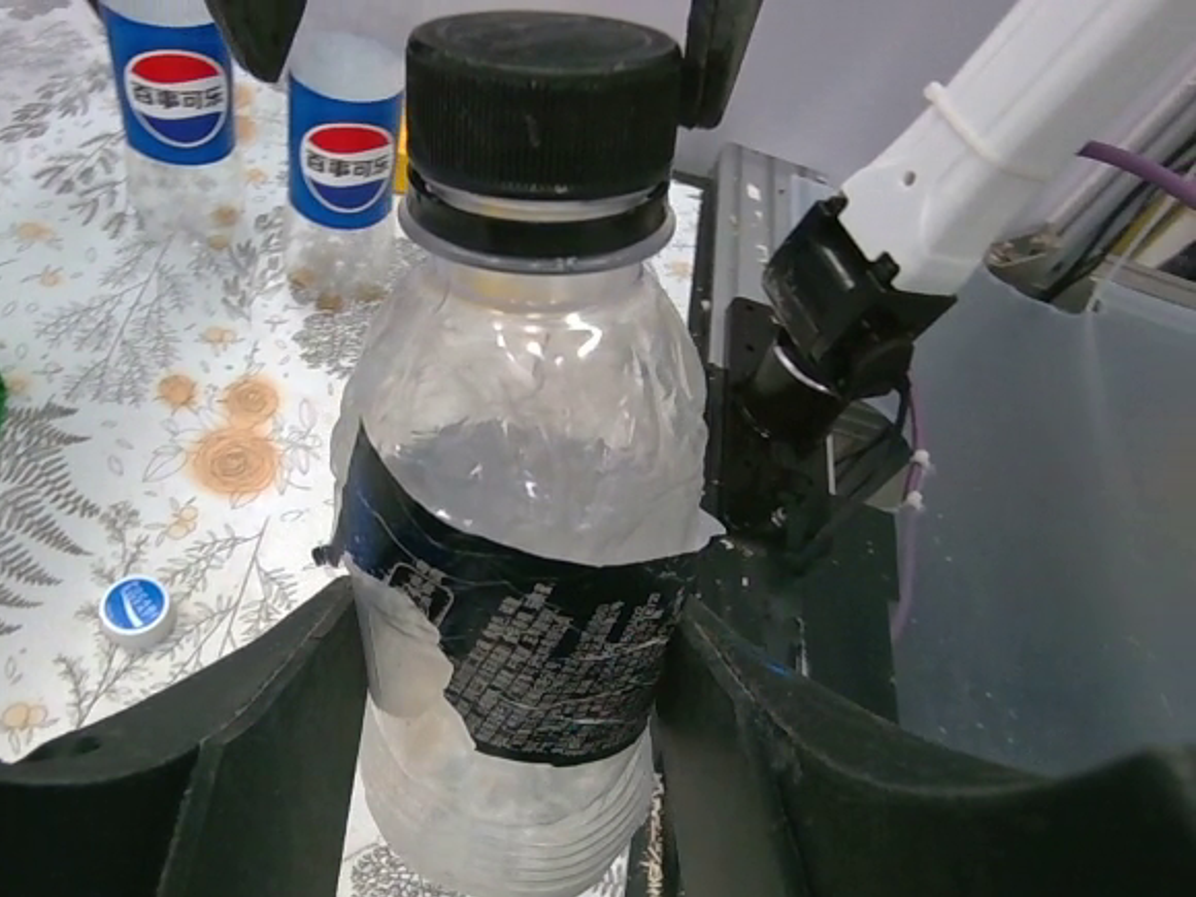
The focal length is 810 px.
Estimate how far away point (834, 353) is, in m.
0.423
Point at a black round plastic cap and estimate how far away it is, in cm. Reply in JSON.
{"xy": [533, 104], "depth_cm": 7.7}
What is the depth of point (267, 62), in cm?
9.7
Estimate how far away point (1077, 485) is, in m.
0.570
